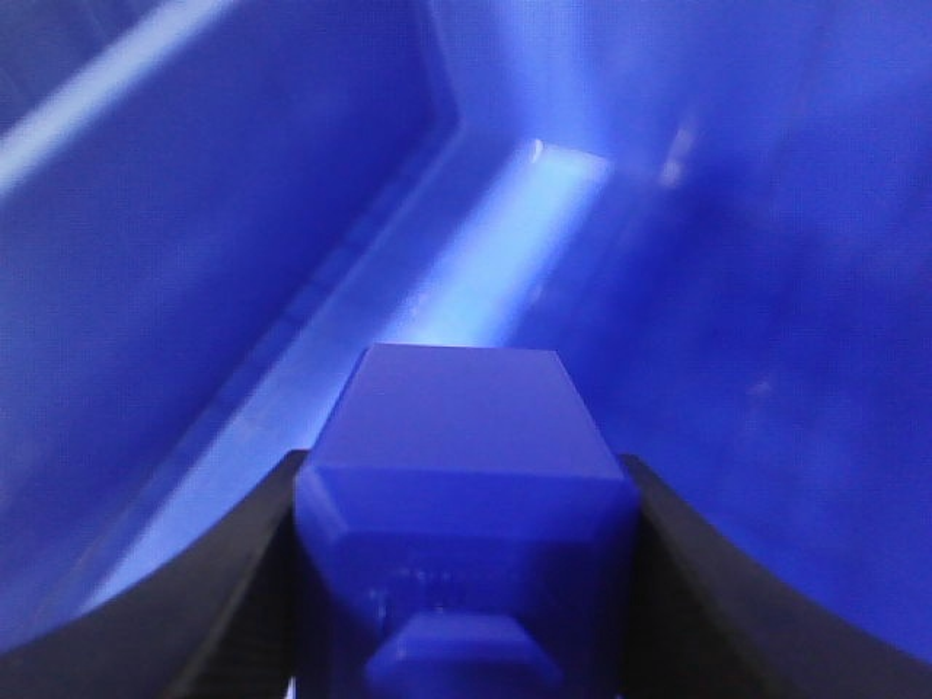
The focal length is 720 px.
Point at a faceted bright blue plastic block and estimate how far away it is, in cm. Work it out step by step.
Location: (468, 503)
Endpoints: (297, 522), (635, 520)
Apparent size = √((635 - 297)² + (522 - 520)²) = 338 px
True size ≈ 4.3 cm
Distance from the camera = focal length · true size / apparent size = 720 · 4.3 / 338 = 9.2 cm
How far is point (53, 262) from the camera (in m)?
0.27
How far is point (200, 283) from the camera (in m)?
0.34
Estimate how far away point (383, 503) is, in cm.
8.9
